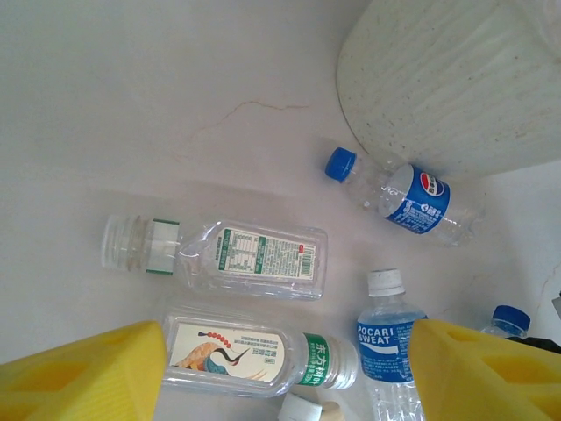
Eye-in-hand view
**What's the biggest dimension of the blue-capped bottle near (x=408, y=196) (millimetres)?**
147 mm

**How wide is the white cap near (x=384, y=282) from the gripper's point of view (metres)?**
0.028 m

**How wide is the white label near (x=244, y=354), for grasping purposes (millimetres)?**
29 mm

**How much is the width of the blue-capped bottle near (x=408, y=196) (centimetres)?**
5.4 cm

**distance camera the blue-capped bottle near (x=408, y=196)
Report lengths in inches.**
12.1 in

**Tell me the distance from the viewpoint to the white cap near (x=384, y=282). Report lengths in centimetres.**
29.2 cm

